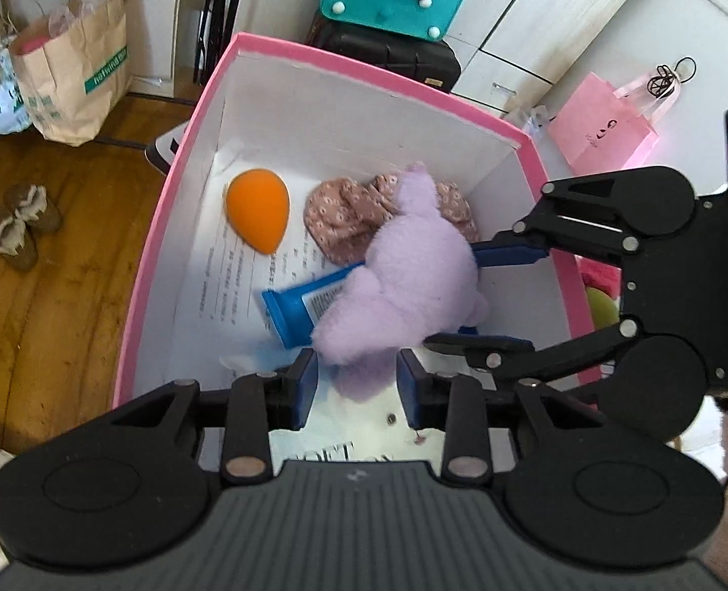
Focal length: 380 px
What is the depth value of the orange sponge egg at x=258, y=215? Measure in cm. Approx. 21.3cm.
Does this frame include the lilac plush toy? Yes.
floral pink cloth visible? Yes.
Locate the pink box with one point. x=159, y=241
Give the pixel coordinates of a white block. Can't see any white block.
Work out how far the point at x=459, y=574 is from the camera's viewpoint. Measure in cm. Approx. 3.8cm.
